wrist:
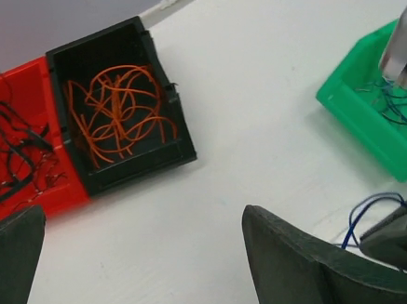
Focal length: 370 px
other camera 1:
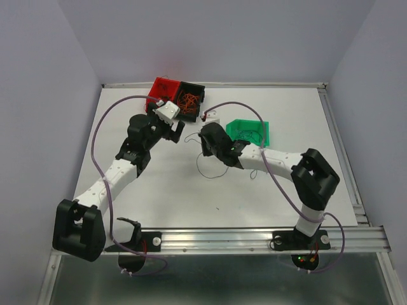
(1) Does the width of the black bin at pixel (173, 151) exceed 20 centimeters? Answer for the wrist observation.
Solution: No
